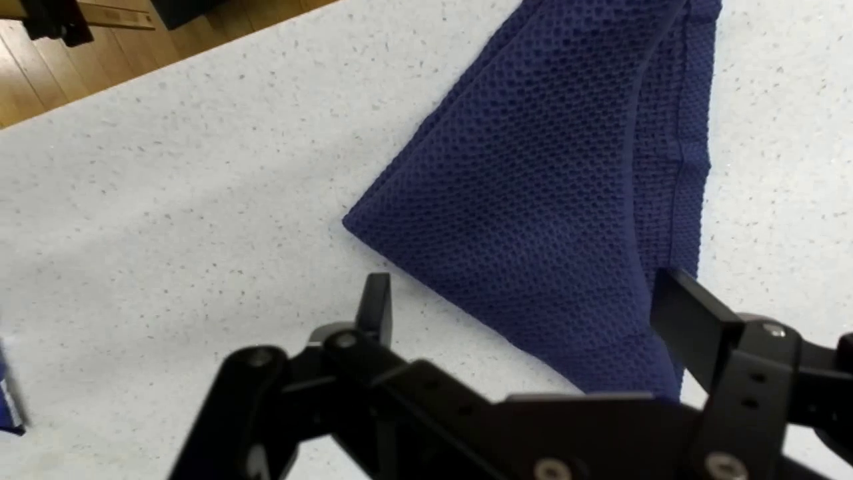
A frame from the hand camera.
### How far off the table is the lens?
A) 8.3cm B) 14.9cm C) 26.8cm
C

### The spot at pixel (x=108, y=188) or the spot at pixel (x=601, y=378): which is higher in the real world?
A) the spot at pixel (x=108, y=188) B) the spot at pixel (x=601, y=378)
B

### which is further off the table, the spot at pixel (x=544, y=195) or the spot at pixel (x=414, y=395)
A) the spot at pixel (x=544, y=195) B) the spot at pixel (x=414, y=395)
B

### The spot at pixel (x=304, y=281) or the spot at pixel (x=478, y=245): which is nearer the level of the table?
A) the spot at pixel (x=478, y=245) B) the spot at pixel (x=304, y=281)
B

